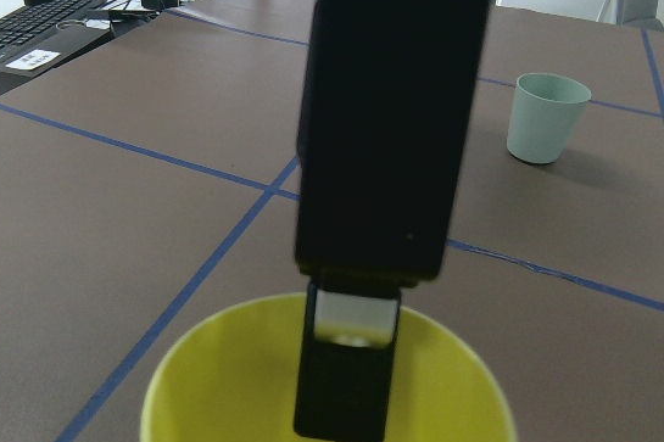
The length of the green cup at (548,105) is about 10.4 cm.
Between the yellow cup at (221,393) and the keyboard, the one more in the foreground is the yellow cup.
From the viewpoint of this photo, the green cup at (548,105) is 60.2 cm away.
